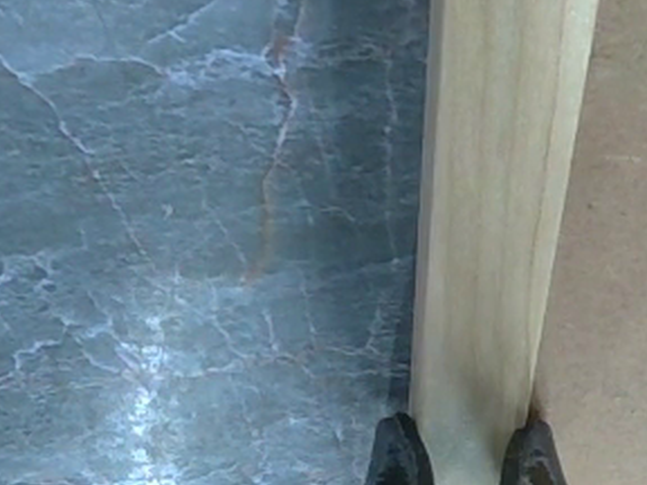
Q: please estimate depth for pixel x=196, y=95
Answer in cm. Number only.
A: 11.9
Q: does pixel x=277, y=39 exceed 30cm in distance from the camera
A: No.
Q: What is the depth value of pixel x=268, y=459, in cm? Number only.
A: 16.1
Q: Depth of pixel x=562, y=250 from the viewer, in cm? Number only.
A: 12.7
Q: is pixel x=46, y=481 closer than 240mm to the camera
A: Yes.
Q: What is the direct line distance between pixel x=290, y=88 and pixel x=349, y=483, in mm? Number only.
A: 76
